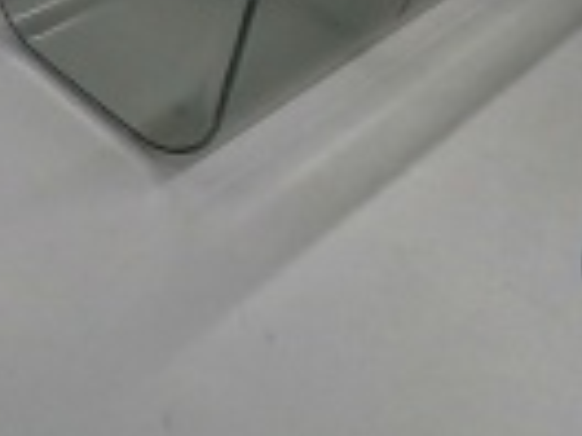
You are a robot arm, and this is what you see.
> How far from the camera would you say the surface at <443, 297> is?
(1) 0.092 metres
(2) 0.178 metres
(2)
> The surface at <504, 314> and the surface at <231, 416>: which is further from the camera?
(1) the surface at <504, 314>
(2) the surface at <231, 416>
(1)
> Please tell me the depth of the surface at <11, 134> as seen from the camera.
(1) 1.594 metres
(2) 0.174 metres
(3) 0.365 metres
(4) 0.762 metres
(2)
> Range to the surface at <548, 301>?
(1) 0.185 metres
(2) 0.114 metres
(1)
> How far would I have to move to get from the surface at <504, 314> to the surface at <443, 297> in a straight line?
0.011 metres
